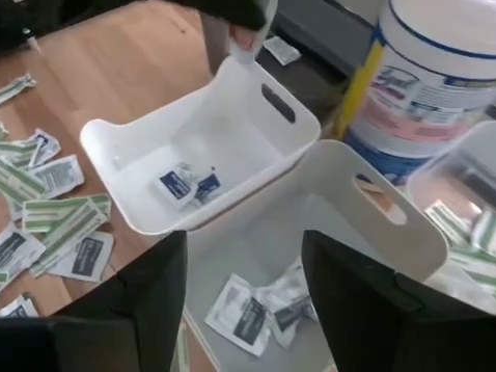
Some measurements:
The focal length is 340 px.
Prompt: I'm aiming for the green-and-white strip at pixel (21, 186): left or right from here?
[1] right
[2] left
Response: [2] left

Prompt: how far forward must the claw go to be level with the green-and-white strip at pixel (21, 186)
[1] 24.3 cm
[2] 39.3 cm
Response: [1] 24.3 cm

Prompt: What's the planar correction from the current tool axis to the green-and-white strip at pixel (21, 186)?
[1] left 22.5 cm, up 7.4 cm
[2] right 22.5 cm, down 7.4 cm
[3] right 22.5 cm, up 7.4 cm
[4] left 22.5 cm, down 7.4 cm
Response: [4] left 22.5 cm, down 7.4 cm

